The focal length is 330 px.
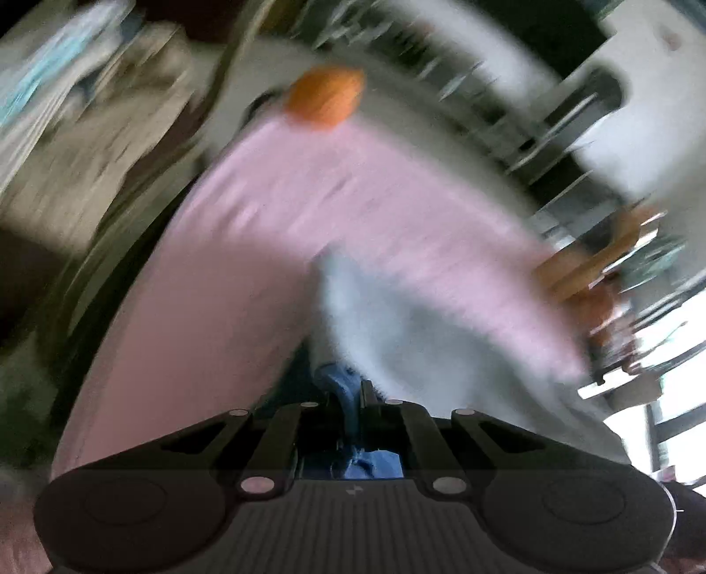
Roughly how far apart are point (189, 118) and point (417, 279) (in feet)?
1.11

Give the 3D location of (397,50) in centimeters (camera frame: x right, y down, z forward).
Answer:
(27.7, -176.3, 169.3)

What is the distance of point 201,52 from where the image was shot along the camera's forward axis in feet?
0.90

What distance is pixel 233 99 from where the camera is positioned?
1.05 m

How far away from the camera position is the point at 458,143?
6.775 feet

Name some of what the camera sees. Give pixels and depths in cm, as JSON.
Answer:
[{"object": "orange", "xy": [327, 100], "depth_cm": 38.5}, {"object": "pink cloth", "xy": [265, 230], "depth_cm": 30.8}]

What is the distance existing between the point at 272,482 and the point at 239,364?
18.8 centimetres

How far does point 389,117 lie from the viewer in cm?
167.6

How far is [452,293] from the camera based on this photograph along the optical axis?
1.388 feet

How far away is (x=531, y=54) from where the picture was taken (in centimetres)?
152.3

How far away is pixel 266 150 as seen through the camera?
36.7 centimetres

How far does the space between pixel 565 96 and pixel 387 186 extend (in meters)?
2.41

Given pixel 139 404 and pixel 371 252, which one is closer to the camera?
pixel 139 404

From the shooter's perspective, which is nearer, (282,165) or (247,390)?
(247,390)

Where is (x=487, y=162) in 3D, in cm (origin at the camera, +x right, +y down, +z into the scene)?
(100.3, -114.5, 219.0)

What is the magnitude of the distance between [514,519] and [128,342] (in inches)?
9.59

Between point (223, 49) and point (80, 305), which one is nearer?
point (80, 305)

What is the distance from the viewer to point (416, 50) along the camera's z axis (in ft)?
5.47
